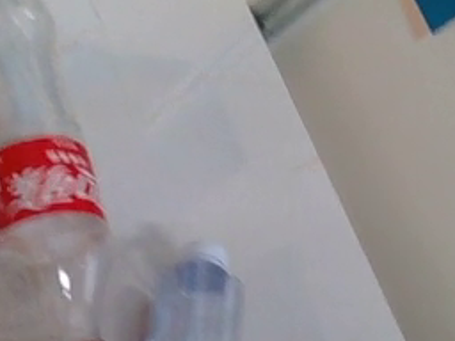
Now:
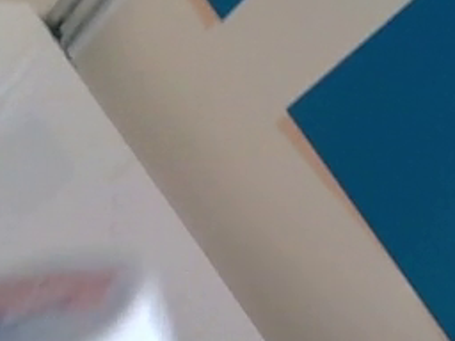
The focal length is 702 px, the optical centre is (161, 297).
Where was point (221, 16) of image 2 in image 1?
[432, 30]
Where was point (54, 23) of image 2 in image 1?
[260, 13]
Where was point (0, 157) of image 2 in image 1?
[196, 127]
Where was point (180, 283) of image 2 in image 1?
[341, 285]
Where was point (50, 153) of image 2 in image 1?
[240, 134]
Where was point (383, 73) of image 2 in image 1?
out of view
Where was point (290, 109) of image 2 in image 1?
out of view
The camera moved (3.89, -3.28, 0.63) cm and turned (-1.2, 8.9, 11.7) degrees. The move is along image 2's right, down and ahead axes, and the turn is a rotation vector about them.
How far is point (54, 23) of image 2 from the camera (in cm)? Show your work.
Same point in image 1: (260, 13)
Lens distortion: small
Without the rotation = (260, 13) rotated by (1.2, -8.9, -11.7) degrees = (90, -6)
Shift in x = 90 - 54 = 36 px
Pixels from centre = 90 - 161 = -71 px
Depth = (focal length * move right - pixels from centre * move ahead) / shift = (702 * 3.89 - (-71) * 0.63) / 36 = (2730.78 - (-44.73)) / 36 = 2775.51 / 36 = 77.1 cm
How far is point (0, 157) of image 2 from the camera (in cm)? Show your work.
Same point in image 1: (196, 127)
Lens distortion: small
Without the rotation = (196, 127) rotated by (1.2, -8.9, -11.7) degrees = (50, 118)
Shift in x = 50 - 0 = 50 px
Pixels from centre = 50 - 161 = -111 px
Depth = (focal length * move right - pixels from centre * move ahead) / shift = (702 * 3.89 - (-111) * 0.63) / 50 = (2730.78 - (-69.93)) / 50 = 2800.71 / 50 = 56.0 cm
